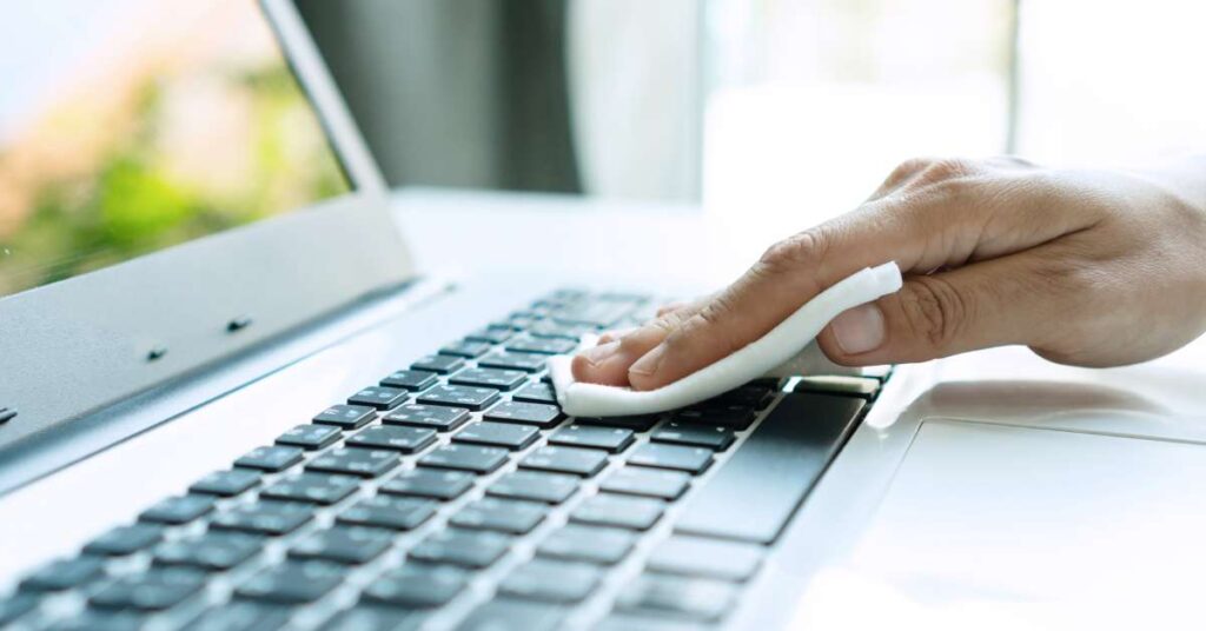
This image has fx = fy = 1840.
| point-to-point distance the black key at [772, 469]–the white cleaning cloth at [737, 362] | 4.6 centimetres |
